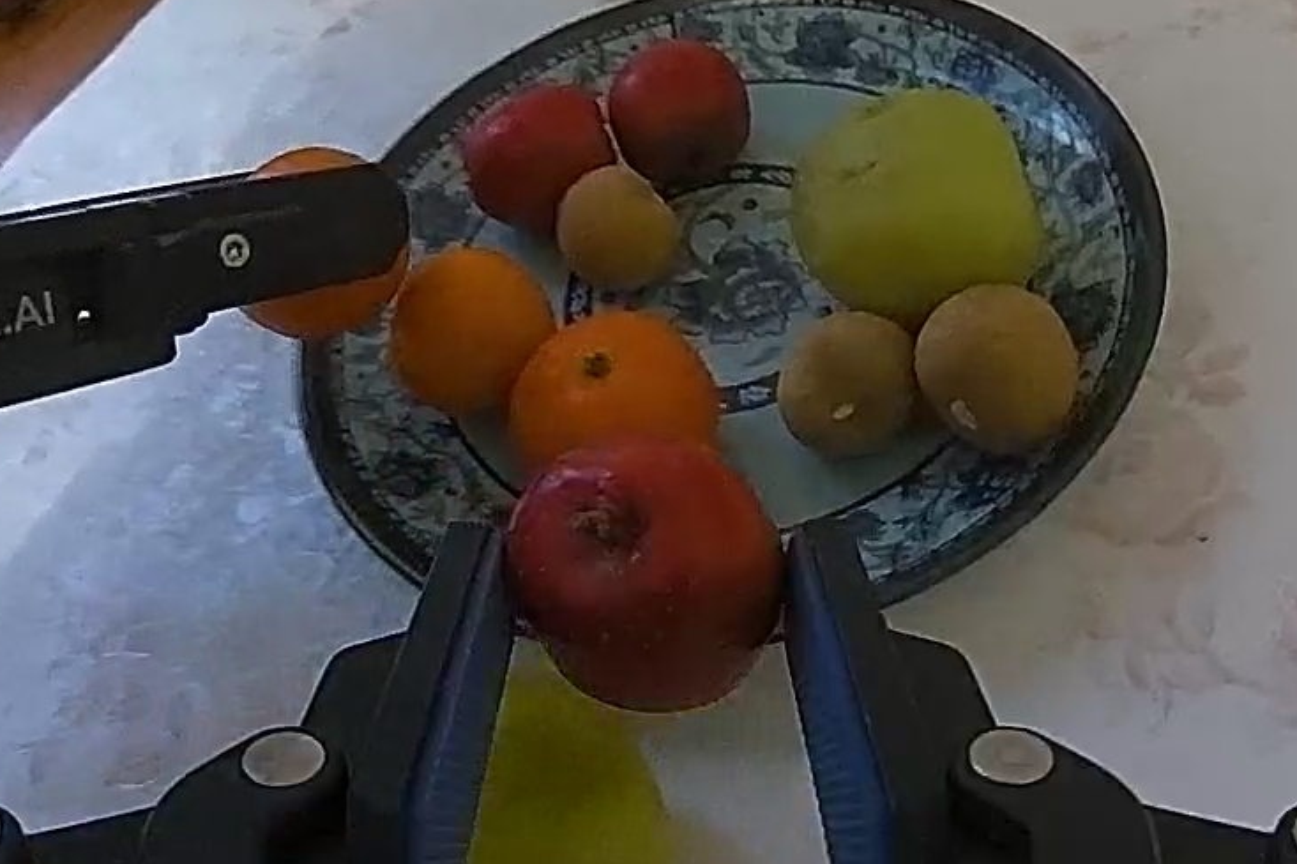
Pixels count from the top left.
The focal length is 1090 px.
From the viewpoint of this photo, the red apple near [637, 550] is 10.8 centimetres away.
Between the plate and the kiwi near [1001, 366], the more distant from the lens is the plate.
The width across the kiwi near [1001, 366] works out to 2.6 centimetres.
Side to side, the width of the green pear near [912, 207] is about 4.2 centimetres.
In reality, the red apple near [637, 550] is 2.9 centimetres wide.
